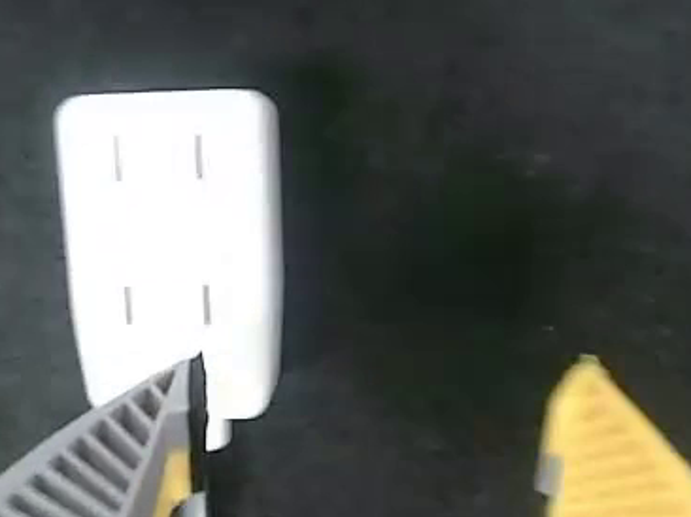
Question: Where along the depth axis is the white outlet socket at pixel <170, 246>, counting from the camera?
Answer: 5.1 inches

Question: camera distance: the surface at <382, 463> less than the surface at <114, 325>? Answer yes or no.
Answer: no

Question: If I'm looking through this camera, how far away is the surface at <197, 368>?
Answer: 4.7 inches

Question: Estimate the distance that separates the surface at <331, 389> and the white outlet socket at pixel <170, 246>.
Answer: 1.6 inches

Question: How far apart, point to point, are the surface at <114, 325> and the surface at <197, 368>?
Answer: 0.8 inches

Question: i need the depth for the surface at <150, 346>
Answer: 5.2 inches

